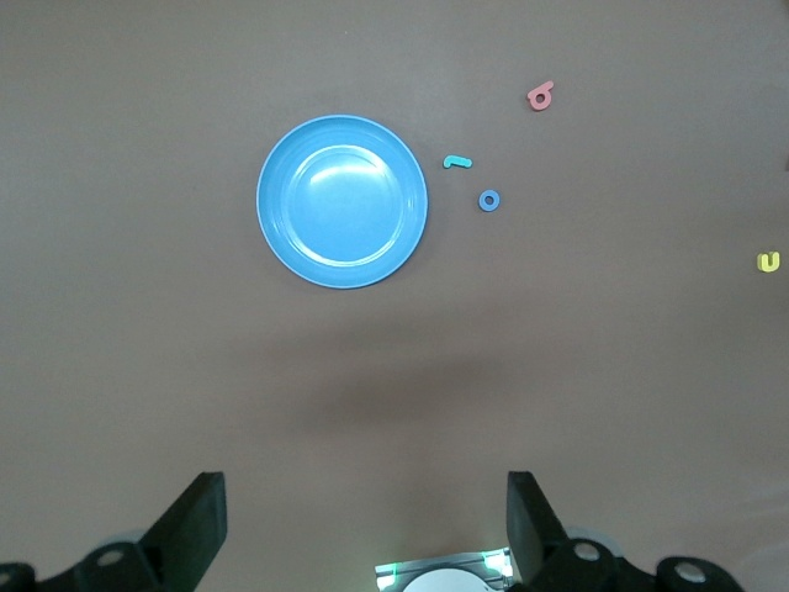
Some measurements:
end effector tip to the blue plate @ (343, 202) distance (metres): 0.45
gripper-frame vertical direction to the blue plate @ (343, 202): up
